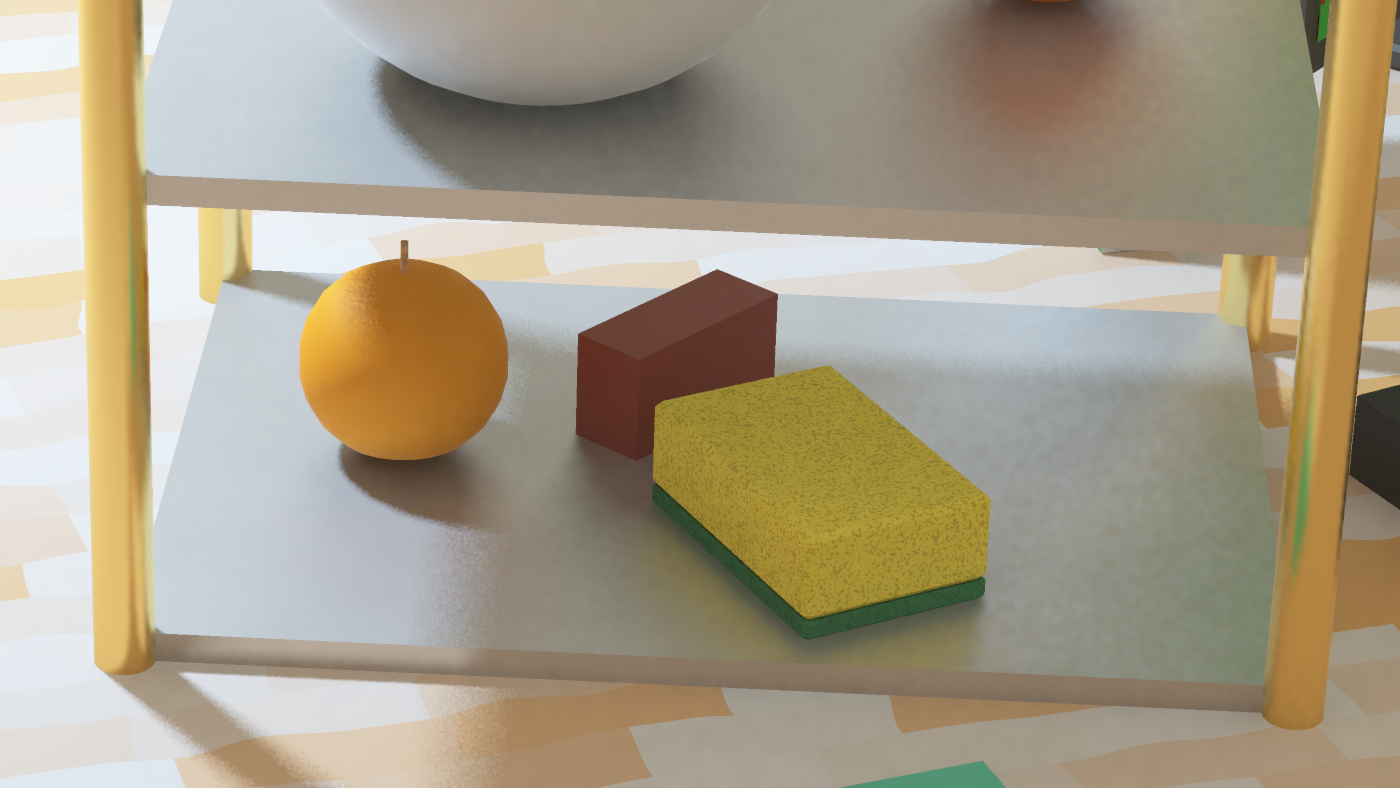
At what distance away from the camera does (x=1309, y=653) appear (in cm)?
140.5

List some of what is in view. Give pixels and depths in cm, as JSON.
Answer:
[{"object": "sponge", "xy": [820, 501], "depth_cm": 143.7}]

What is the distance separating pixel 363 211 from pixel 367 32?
5.4 centimetres

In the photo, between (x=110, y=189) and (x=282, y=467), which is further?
(x=282, y=467)

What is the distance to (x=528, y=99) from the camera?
4.575ft

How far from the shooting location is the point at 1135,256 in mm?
1689

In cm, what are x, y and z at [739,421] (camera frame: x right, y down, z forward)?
(1.2, 0.8, 148.0)

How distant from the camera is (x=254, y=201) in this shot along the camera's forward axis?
1.363 m

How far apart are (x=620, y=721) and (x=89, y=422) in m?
0.169

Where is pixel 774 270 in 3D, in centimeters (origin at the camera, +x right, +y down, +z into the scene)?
(2.5, -4.1, 167.1)

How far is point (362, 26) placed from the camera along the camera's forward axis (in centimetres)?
138.4

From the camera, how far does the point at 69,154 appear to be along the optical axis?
1.734m

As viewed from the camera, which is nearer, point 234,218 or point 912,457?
point 912,457

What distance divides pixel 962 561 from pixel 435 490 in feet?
0.545

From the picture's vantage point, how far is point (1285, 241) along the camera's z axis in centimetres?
135.7

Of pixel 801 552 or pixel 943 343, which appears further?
pixel 943 343

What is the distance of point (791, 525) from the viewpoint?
1.427 meters

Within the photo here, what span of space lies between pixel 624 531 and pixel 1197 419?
0.195 metres
